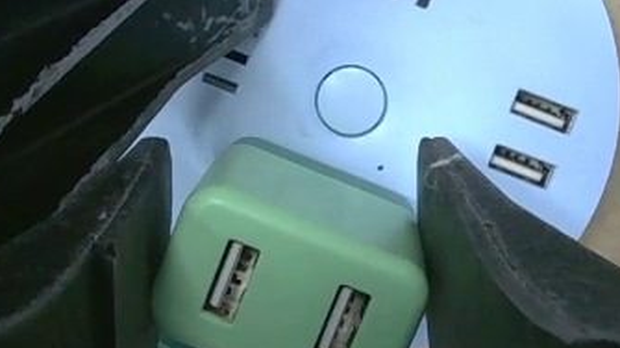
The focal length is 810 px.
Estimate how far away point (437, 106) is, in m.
0.16
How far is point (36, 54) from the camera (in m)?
0.11
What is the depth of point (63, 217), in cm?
10.4
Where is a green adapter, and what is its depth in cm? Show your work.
Position in the image: (291, 289)
Edge pixels: (176, 224), (418, 321)
Apparent span = √((418 - 176)² + (321 - 224)²) = 261 px
Real span ≈ 3.9 cm
Depth = focal length × real span / apparent span = 810 × 3.9 / 261 = 12.1 cm
